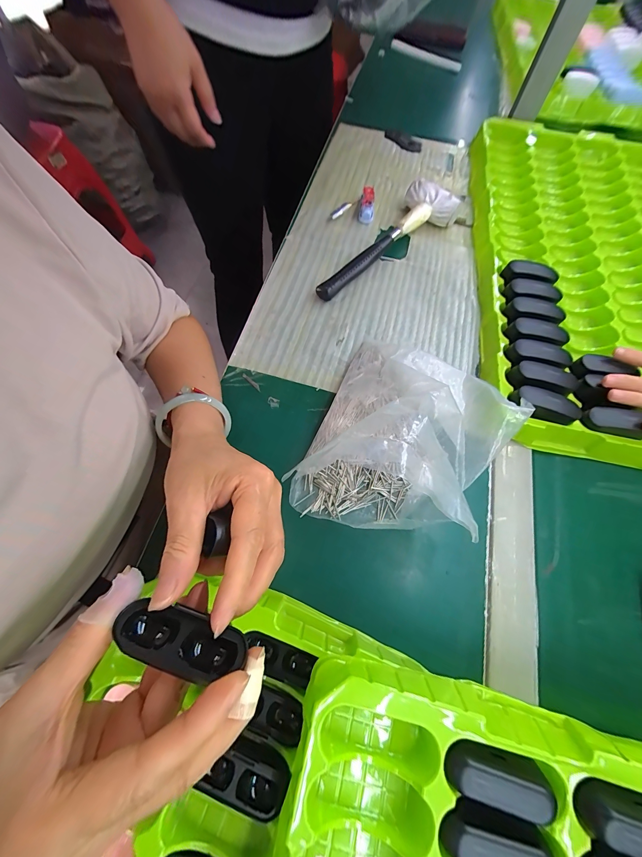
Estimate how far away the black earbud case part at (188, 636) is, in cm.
14.7
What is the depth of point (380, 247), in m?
0.398
